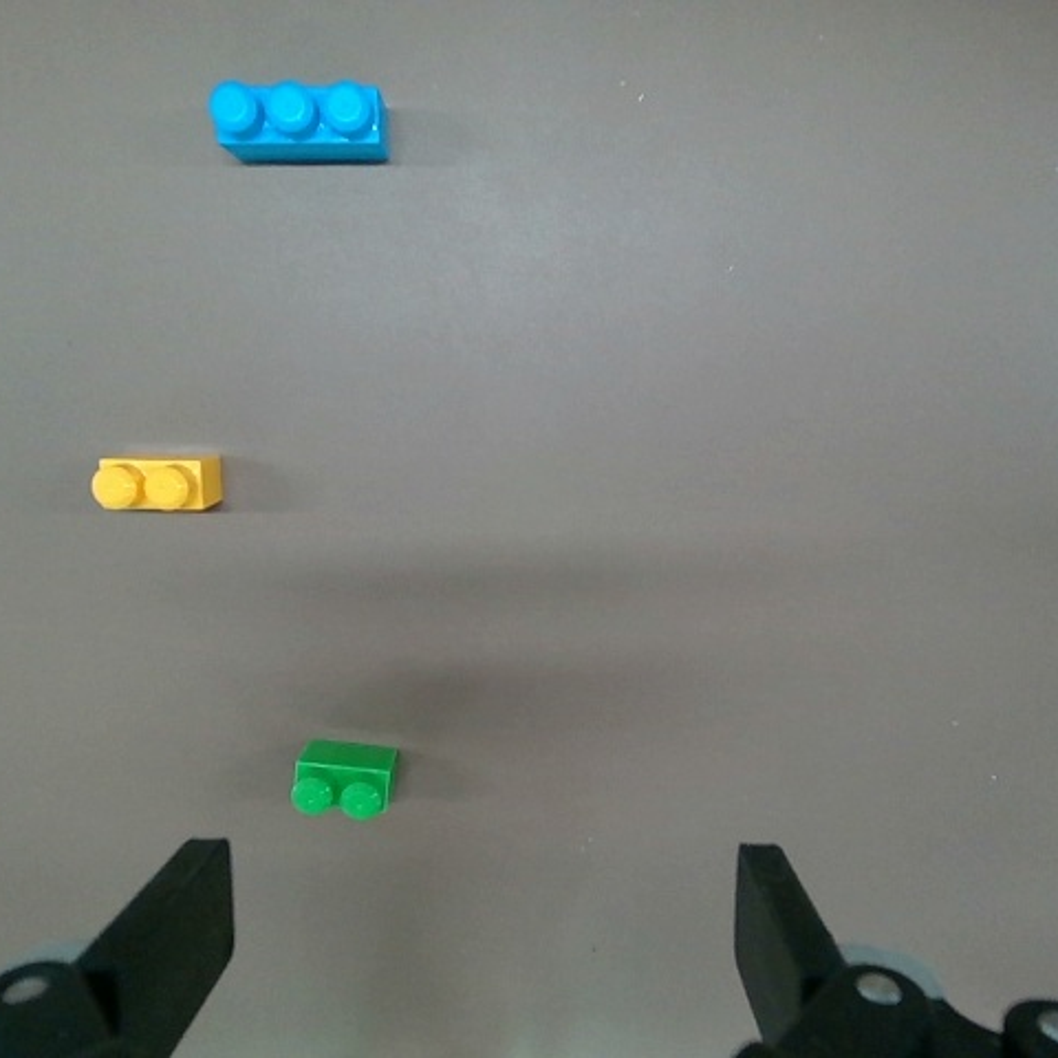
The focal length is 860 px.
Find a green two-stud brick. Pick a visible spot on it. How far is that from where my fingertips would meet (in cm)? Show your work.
Where the fingertips would meet: at (488, 861), depth ≈ 16.4 cm
Green two-stud brick: at (349, 781), depth ≈ 56.0 cm
Forward = object depth - fingertip depth = 56.0 - 16.4 = 39.6 cm
Right of the fingertips ≈ -11.7 cm
Down from the fingertips ≈ 9.7 cm
Total distance = √(forward² + right² + down²) = √(39.6² + (-11.7)² + 9.7²) = 42.4 cm
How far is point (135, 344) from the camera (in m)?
0.545
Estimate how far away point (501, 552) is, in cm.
58.0
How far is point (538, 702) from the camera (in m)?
0.601
